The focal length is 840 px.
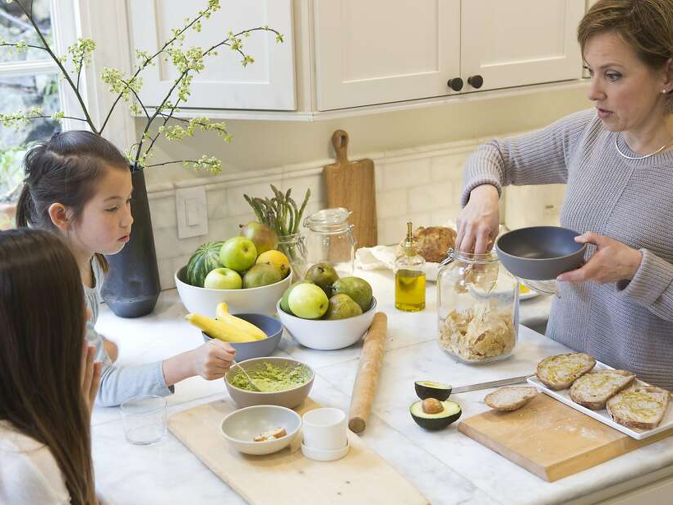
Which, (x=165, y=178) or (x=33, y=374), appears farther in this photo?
(x=165, y=178)

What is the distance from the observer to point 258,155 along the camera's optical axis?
2510 mm

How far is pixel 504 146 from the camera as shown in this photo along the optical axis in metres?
2.12

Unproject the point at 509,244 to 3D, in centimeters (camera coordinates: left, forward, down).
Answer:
(-38, 186, -2)

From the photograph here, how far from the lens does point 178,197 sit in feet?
7.87

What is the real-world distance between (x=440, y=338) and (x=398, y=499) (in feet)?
2.08

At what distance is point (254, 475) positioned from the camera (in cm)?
142

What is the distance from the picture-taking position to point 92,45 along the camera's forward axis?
1.99 metres

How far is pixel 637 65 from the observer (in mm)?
1662

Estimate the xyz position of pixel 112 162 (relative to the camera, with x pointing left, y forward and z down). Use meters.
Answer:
(0.46, 1.72, -0.18)

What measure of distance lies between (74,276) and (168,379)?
534 mm

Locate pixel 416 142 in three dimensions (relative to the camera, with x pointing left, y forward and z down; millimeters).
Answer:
(-263, 2766, -362)

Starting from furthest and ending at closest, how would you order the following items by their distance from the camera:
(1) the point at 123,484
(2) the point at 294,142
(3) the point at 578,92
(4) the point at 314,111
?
1. (3) the point at 578,92
2. (2) the point at 294,142
3. (4) the point at 314,111
4. (1) the point at 123,484

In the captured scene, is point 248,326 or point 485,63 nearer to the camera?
point 248,326

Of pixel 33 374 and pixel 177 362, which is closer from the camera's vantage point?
pixel 33 374

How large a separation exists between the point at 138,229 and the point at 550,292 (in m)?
1.05

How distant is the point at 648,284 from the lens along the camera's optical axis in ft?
5.29

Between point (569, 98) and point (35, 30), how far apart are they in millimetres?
1803

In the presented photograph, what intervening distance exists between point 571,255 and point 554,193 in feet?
4.16

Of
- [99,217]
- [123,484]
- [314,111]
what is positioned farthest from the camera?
[314,111]

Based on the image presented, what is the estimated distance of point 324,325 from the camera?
1.92 m

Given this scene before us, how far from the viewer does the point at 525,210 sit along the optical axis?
9.25 ft

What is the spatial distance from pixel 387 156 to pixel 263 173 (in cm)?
43
